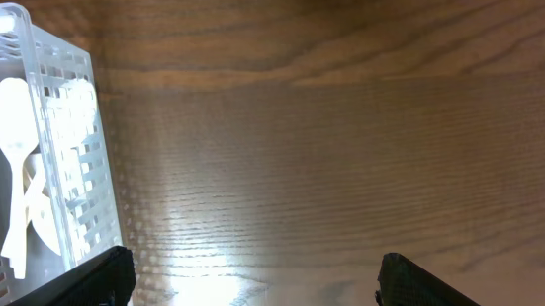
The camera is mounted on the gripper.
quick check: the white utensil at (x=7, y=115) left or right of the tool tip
Left.
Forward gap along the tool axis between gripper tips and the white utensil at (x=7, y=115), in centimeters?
17.0 centimeters.
